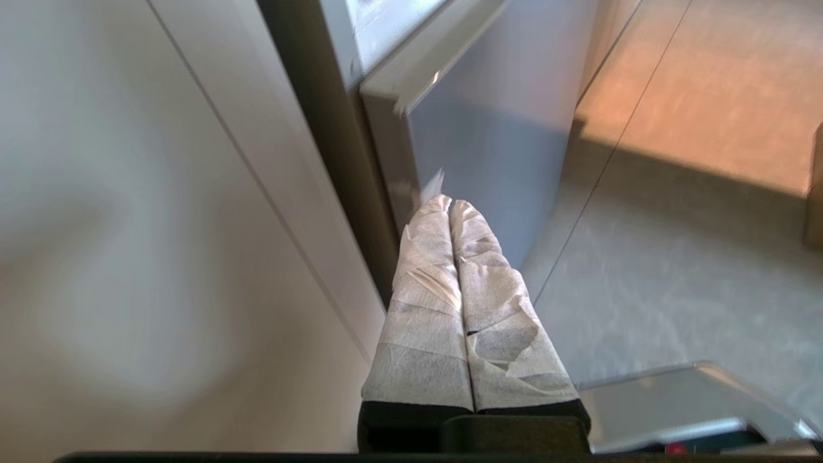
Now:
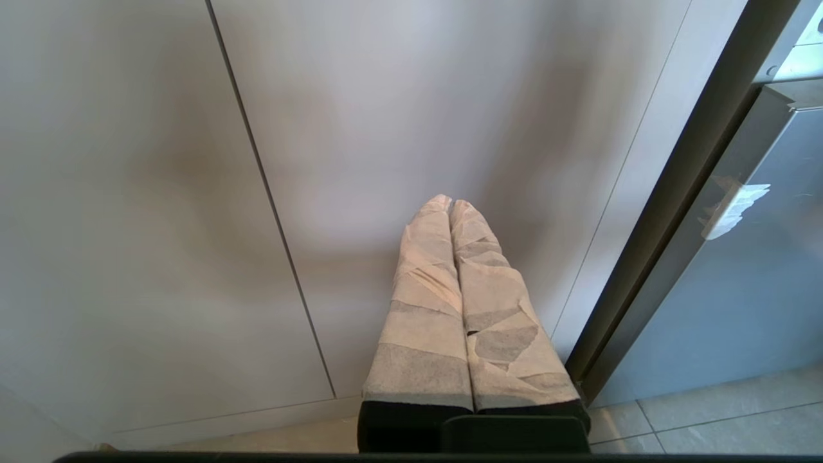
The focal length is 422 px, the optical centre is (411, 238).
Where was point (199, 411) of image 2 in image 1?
out of view
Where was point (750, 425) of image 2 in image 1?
[673, 301]
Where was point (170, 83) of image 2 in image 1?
out of view
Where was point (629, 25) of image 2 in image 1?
out of view
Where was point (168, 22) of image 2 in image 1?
out of view
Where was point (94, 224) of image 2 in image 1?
out of view
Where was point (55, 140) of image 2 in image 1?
out of view
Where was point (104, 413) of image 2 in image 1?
out of view
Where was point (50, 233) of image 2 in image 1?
out of view
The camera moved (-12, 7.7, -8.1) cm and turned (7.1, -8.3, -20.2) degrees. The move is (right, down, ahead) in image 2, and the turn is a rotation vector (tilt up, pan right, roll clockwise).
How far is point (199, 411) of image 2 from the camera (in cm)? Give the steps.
Match in image 1: out of view, so can't triangulate
Estimated depth ≈ 80.9 cm
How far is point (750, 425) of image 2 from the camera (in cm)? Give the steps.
Match in image 1: (673, 301)
Lens distortion: small
Corrected for the turn = (673, 301) rotated by (-7.1, 8.3, 20.2) degrees = (724, 478)
Parallax in y = 478 - 425 = 53 px
Pixels from centre = 478 - 238 = 240 px
Depth = (focal length × move down - pixels from centre × move ahead) / parallax = (422 × 7.7 - 240 × (-8.1)) / 53 = (3249.4 - (-1944)) / 53 = 5193.4 / 53 = 98.0 cm
